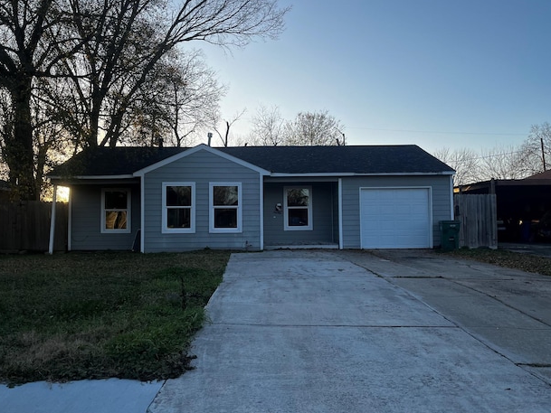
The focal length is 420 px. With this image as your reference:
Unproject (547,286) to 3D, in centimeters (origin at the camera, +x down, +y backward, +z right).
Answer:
(155, -806, 530)

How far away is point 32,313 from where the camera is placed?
18.5ft

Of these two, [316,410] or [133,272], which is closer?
[316,410]

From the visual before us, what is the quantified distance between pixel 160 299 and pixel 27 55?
9.33 metres

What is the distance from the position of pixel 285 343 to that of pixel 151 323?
63.9 inches

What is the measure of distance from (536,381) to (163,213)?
38.7 feet

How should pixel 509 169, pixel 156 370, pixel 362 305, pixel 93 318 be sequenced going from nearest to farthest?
pixel 156 370 < pixel 93 318 < pixel 362 305 < pixel 509 169

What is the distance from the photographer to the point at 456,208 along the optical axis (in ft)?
48.7

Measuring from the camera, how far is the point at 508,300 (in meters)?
6.76

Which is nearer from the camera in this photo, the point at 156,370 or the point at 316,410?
the point at 316,410

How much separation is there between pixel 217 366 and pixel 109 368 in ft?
3.24

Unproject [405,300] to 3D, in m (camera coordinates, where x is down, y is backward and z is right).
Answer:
(1.50, -6.62, 2.08)

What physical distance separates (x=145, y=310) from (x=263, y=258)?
6.40 metres

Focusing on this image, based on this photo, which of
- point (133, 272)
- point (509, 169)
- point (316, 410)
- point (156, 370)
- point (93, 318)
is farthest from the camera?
point (509, 169)

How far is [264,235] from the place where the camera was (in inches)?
621

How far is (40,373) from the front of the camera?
374cm

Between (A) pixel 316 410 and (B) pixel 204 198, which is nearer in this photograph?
(A) pixel 316 410

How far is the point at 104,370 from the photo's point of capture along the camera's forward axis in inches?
150

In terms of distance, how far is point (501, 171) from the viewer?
41.2m

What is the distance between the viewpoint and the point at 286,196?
52.4ft

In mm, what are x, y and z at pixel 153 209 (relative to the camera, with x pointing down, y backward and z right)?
(89, -13694, -4009)

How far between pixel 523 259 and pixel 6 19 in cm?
1557

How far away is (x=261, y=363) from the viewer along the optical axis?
13.5ft
